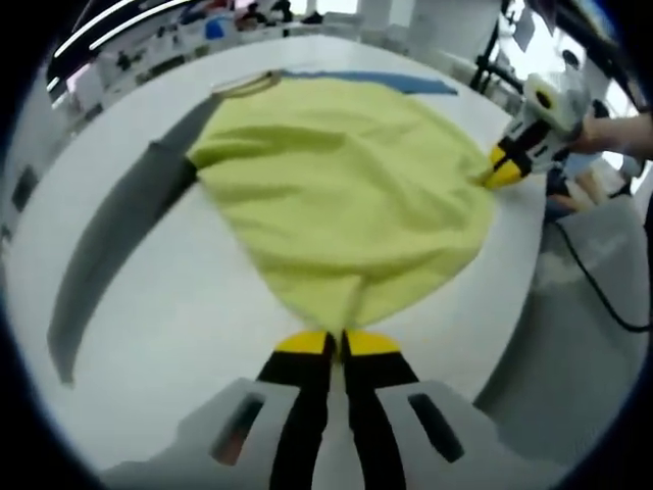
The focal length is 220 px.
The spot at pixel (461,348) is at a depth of 12.0 centimeters.
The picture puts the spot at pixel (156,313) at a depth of 11.0 centimeters.
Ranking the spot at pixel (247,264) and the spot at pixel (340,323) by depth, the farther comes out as the spot at pixel (247,264).
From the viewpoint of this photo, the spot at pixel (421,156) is 20.8 centimeters away.
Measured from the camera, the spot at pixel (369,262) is 13.9 centimeters away.
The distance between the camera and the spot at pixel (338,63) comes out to 40.8 centimeters.
